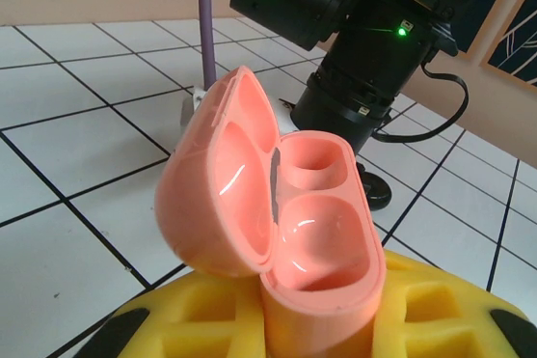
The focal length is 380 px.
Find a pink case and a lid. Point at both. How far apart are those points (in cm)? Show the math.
Pink case: at (320, 261), depth ≈ 7.0 cm
Lid: at (215, 194), depth ≈ 5.4 cm
Difference across the image ≈ 2.2 cm
Depth difference = 7.0 - 5.4 = 1.6 cm
Distance = √(difference across the image² + depth difference²) = √(2.2² + 1.6²) = 2.7 cm
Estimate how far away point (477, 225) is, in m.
0.438
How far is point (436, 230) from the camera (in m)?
0.405
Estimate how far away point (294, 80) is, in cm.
61.8
